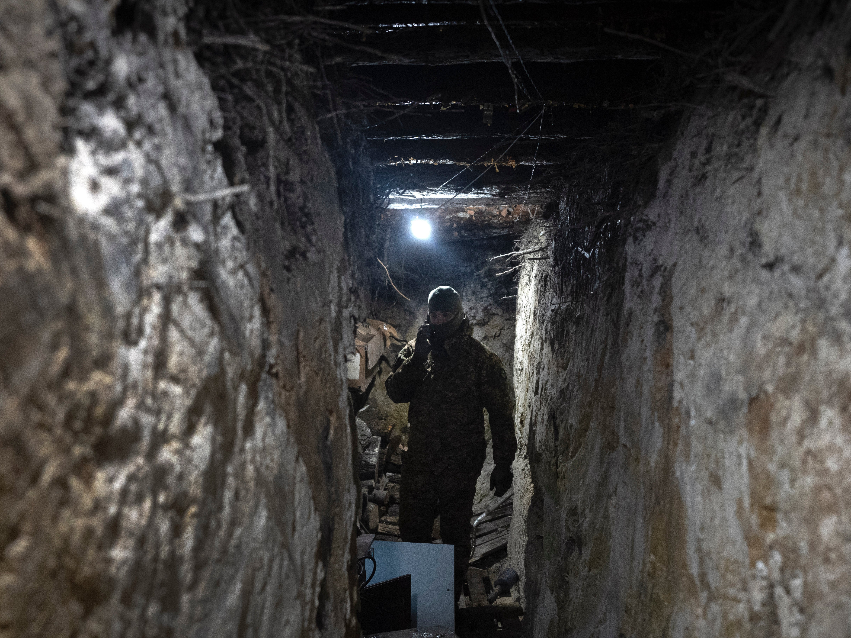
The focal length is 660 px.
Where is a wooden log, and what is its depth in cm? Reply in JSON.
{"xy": [487, 49], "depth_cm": 198.5}
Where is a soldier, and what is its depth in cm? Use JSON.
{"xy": [451, 427], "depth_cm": 384.1}
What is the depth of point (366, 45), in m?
1.957
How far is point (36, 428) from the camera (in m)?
1.054
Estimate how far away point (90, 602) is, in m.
1.123
